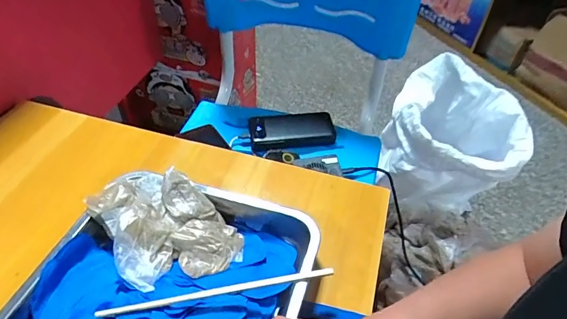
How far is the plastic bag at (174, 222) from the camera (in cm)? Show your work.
Opposite edges: (141, 172), (193, 278)
Physical size ≈ 13.2 cm
Size in pixels = √((193 - 141)² + (278 - 172)²) = 118 px
Focal length ≈ 390 px
Distance from the camera = focal length × physical size / size in pixels = 390 × 13.2 / 118 = 43.6 cm
